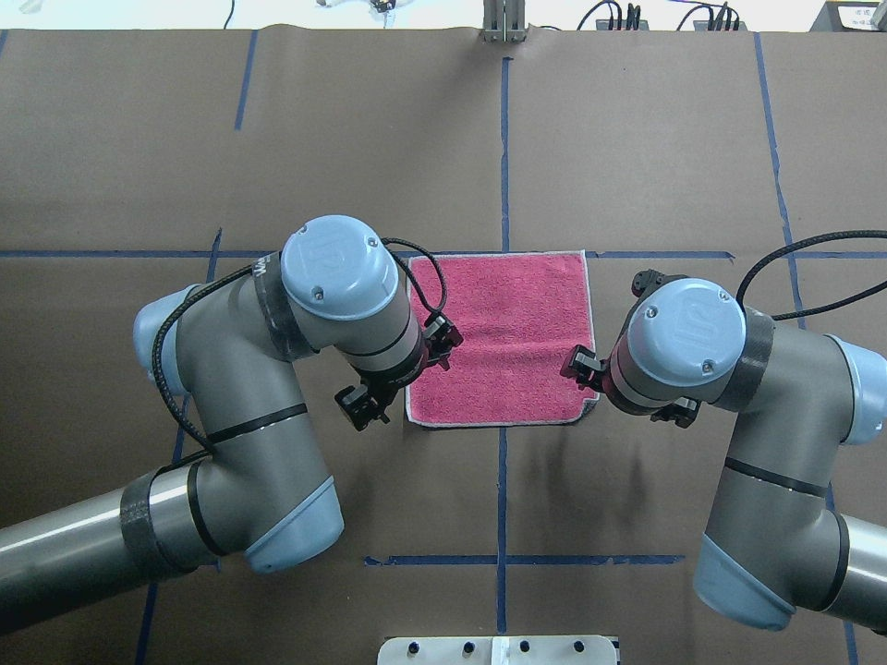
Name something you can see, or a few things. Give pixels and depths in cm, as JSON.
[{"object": "black tray under cup", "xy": [835, 17], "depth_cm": 110.4}, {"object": "aluminium frame post", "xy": [503, 20], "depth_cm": 98.9}]
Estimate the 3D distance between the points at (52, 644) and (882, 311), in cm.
108.4
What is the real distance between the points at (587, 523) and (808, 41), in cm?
83.1
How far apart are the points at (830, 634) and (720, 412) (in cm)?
27.4
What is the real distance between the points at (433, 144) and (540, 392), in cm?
41.5
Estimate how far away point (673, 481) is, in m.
0.790
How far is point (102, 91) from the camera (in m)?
0.985
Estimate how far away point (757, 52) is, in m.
1.027
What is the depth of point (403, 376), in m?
0.620
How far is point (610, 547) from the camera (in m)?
0.762
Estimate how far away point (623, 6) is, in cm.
113.8
